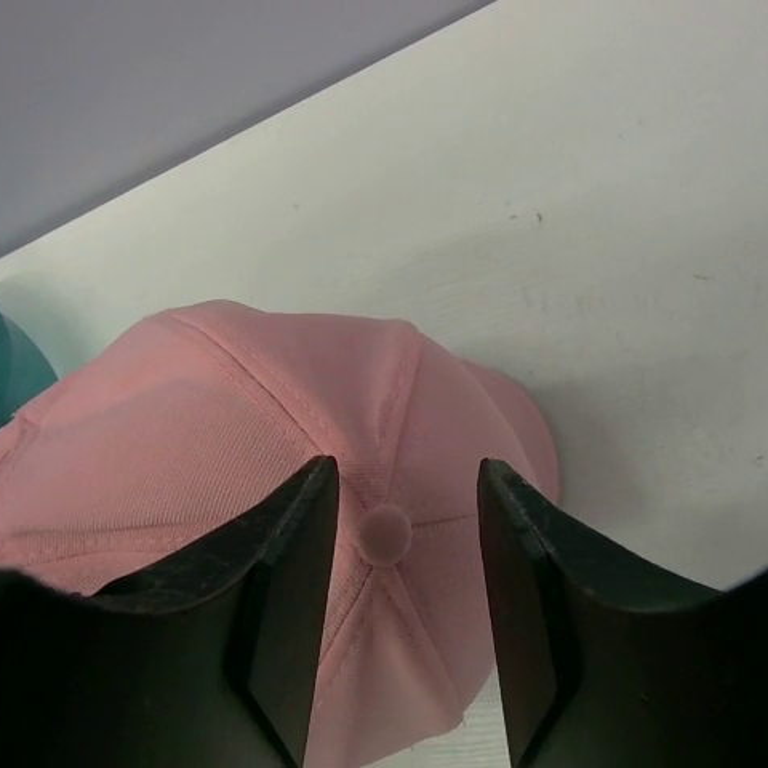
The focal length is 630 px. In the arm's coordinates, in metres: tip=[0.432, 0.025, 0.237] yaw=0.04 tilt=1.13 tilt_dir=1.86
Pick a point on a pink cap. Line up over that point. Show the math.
Pink cap: pixel (216, 396)
Where the gripper would land: (428, 465)
Offset right in the picture ≈ -0.045 m
Offset up in the picture ≈ 0.018 m
Picture right, in the arm's axes = (cos(yaw), sin(yaw)) = (cos(0.04), sin(0.04)) = (0.999, 0.040)
Picture up, in the arm's axes = (-sin(yaw), cos(yaw)) = (-0.040, 0.999)
Move = offset right × picture right + offset up × picture up = -0.045 × (0.999, 0.040) + 0.018 × (-0.040, 0.999) = (-0.046, 0.016) m
New position = tip + move = (0.432, 0.025) + (-0.046, 0.016) = (0.386, 0.041) m
Distance to move = √((-0.046)² + 0.016²) = 0.049 m
Lined up before moving (within 0.02 m)? 0.049 ≥ 0.02, so no
